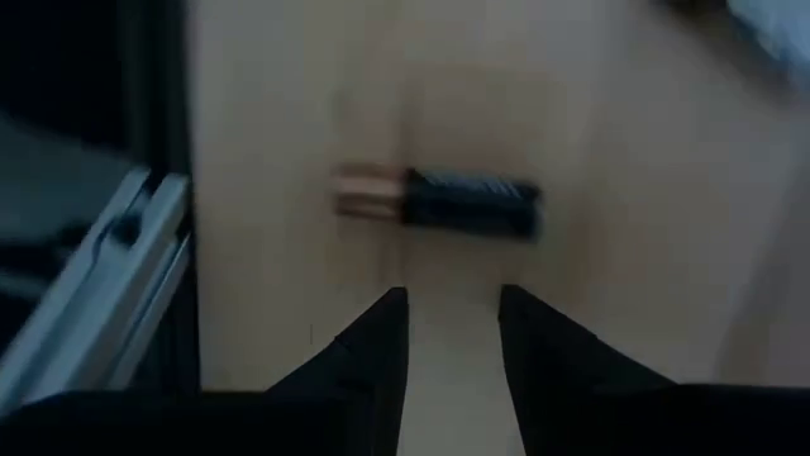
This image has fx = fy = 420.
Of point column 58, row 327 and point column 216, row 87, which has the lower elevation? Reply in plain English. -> Point column 216, row 87 is lower.
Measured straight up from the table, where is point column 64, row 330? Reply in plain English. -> Its height is 0.029 m.
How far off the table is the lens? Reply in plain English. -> The camera is at 0.104 m.
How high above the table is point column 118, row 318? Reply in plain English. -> It's 0.022 m up.
